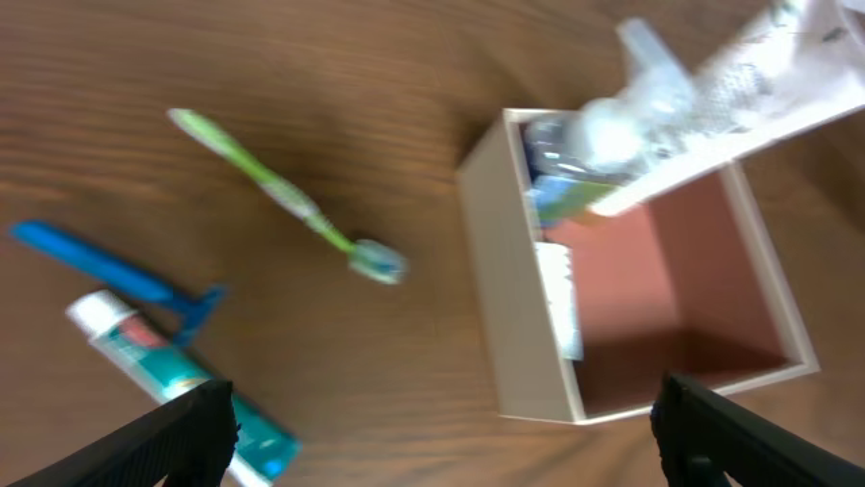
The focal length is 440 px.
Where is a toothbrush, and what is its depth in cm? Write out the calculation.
Location: (373, 259)
Edges: (168, 113), (400, 279)
Size in the image = √((400 − 168)² + (279 − 113)²) = 285 px
Actual size ≈ 19.9 cm
Depth = focal length × actual size / size in the image = 440 × 19.9 / 285 = 30.7 cm
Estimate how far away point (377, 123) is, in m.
0.35
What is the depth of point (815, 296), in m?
0.45
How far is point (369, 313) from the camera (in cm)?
30.3
